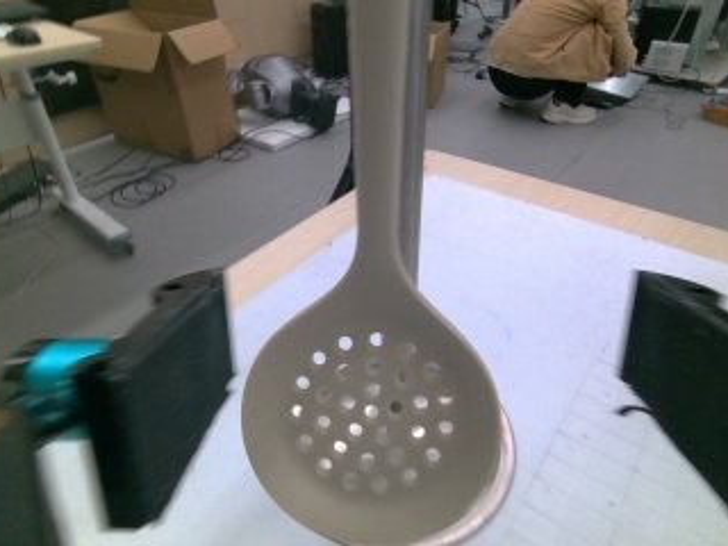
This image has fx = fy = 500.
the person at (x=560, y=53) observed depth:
2.17 meters.
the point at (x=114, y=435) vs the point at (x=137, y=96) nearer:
The point at (x=114, y=435).
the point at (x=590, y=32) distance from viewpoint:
2.16 meters.
